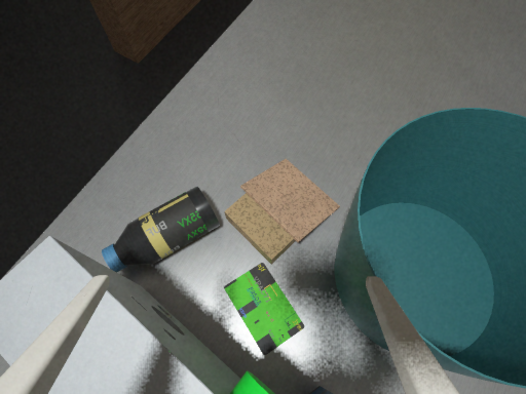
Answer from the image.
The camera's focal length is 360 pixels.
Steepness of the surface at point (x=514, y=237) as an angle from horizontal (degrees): 85
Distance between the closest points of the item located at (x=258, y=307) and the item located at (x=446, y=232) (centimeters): 5
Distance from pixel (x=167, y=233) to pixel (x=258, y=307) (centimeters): 13
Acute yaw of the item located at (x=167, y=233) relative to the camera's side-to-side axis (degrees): 32
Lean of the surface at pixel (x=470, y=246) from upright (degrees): 89
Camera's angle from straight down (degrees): 24
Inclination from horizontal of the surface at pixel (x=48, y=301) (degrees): 0
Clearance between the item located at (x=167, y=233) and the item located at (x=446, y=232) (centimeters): 14
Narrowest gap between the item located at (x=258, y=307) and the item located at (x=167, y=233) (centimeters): 6
